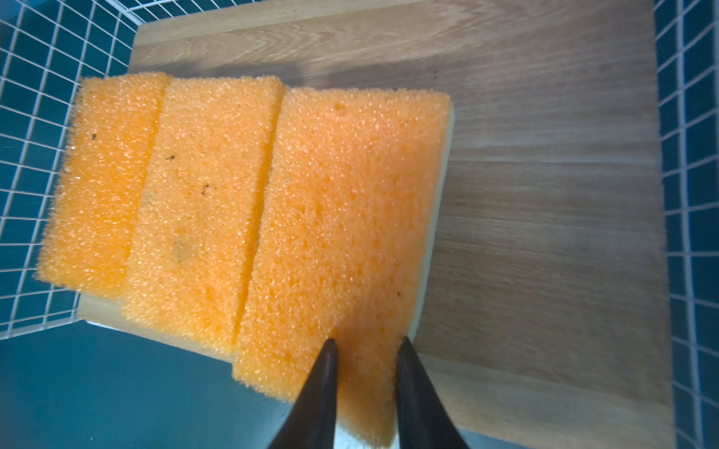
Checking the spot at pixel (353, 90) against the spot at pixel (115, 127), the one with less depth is the spot at pixel (353, 90).
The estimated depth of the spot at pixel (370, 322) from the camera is 9 centimeters.
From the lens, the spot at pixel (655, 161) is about 10 centimeters away.
